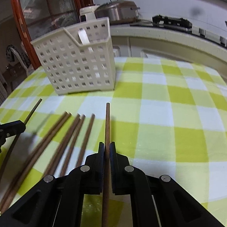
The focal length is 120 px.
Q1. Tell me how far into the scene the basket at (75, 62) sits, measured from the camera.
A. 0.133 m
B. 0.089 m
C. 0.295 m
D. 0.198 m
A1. D.

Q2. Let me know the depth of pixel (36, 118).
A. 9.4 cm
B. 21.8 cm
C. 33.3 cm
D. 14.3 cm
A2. B.

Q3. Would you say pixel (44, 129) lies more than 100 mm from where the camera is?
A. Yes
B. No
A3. A.

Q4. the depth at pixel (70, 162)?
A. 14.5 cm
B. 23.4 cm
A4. A.

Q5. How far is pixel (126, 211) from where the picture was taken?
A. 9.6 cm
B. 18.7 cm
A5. A.

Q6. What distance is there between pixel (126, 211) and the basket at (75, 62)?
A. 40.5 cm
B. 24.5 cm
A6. B.

